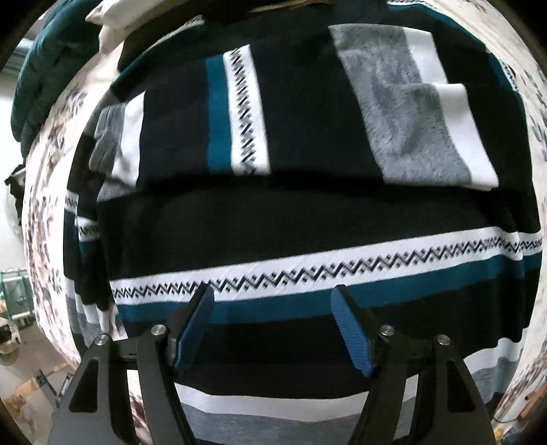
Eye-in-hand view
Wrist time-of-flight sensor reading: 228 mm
Checking: how far is the surface at [306, 319] from my camera right now? Say it as you would aloud. One hundred eighteen millimetres.
What distance is the striped sweater @ [307, 212] from the camera at? Say it as you would aloud. One hundred seventeen millimetres.
What is the depth value of the surface at [238, 247]? Say it as you would aloud. One hundred twenty-three millimetres.
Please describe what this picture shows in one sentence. A dark knitted sweater with white, grey and teal stripes is spread out in front of two black gripper fingers, with its sleeves folded across it.
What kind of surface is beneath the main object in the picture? It lies on a light-coloured fabric with a dark printed pattern.
Please report the distance between the lens and the surface at [123, 218]. Say it as you would aloud. One hundred thirty millimetres.
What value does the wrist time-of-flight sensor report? The wrist time-of-flight sensor reports 228 mm.
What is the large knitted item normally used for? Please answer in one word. Wearing
